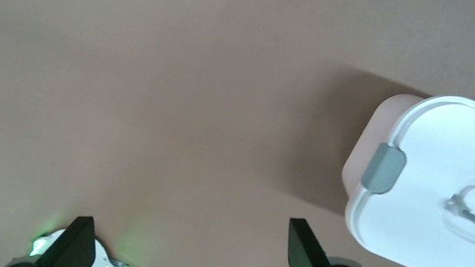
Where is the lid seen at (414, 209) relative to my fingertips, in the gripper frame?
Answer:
278 millimetres right, 91 millimetres down, 261 millimetres forward
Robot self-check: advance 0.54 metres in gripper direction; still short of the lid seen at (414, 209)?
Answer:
no
